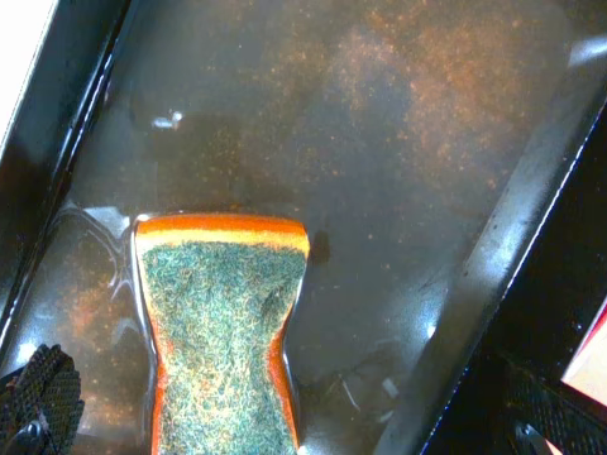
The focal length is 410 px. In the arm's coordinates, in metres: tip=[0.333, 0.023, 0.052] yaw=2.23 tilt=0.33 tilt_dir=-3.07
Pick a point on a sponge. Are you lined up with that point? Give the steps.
Sponge: at (218, 315)
Where the gripper would land: (256, 315)
Error right in the image ≈ -0.012 m
Error up in the image ≈ 0.001 m
Image right, in the arm's axes = (cos(yaw), sin(yaw)) = (cos(2.23), sin(2.23)) = (-0.612, 0.790)
Image up, in the arm's axes = (-sin(yaw), cos(yaw)) = (-0.790, -0.612)
Move = error right × image right + error up × image up = -0.012 × (-0.612, 0.790) + 0.001 × (-0.790, -0.612) = (0.007, -0.010) m
New position = tip + move = (0.333, 0.023) + (0.007, -0.010) = (0.340, 0.013) m
Length of the move = √(0.007² + (-0.010)²) = 0.012 m
Lined up (within 0.02 m)? 0.012 < 0.02, so yes
